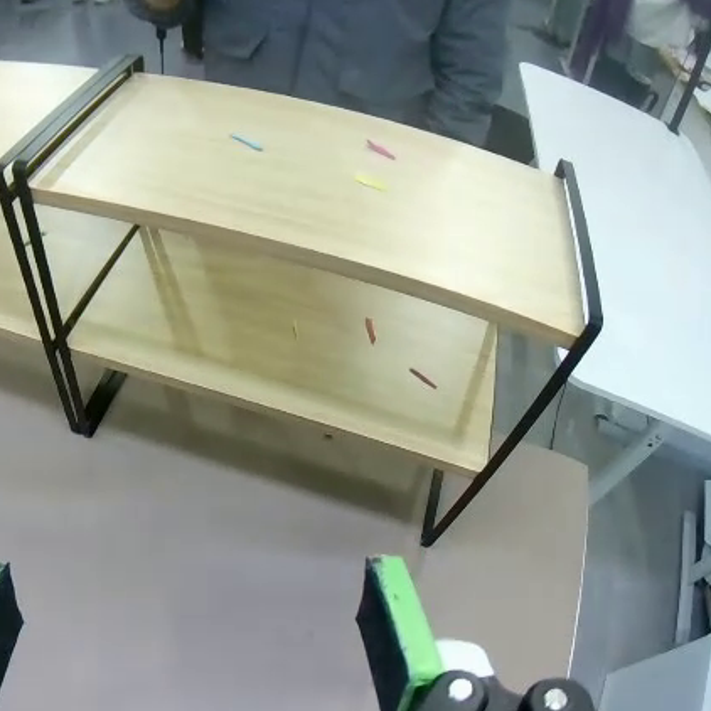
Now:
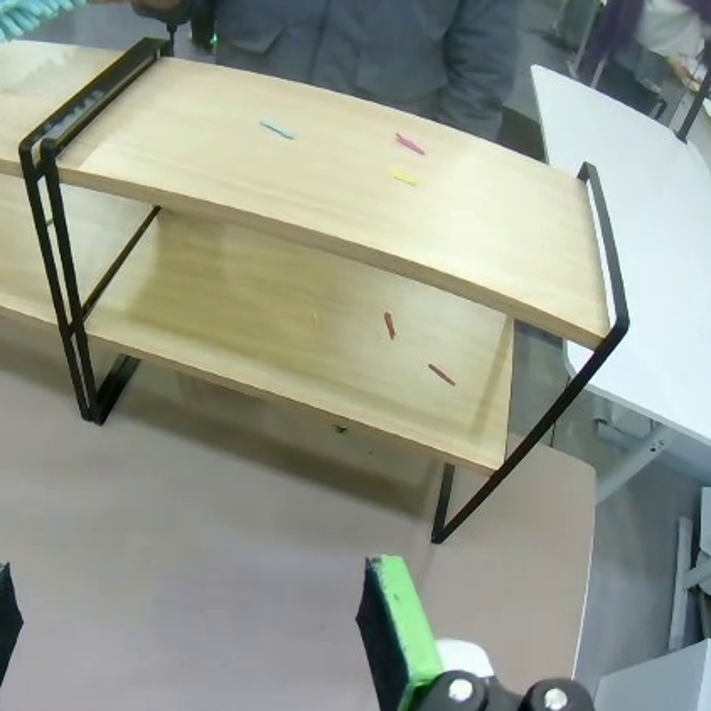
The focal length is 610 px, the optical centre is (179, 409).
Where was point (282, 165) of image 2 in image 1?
[251, 178]
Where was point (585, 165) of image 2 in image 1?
[561, 162]
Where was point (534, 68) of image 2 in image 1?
[523, 66]
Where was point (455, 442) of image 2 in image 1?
[438, 445]
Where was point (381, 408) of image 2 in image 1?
[363, 414]
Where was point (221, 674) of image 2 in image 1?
[212, 682]
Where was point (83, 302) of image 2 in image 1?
[65, 318]
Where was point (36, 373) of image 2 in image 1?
[25, 388]
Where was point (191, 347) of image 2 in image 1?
[172, 360]
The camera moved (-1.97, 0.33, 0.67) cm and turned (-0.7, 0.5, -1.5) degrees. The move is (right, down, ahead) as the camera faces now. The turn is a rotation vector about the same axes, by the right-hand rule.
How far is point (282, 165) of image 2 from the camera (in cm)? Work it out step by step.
Match in image 1: (251, 178)
Lens distortion: too large to triangulate
Estimated depth ≈ 39.4 cm
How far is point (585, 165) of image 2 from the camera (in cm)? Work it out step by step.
Match in image 1: (561, 162)
Lens distortion: too large to triangulate
Estimated depth ≈ 40.2 cm
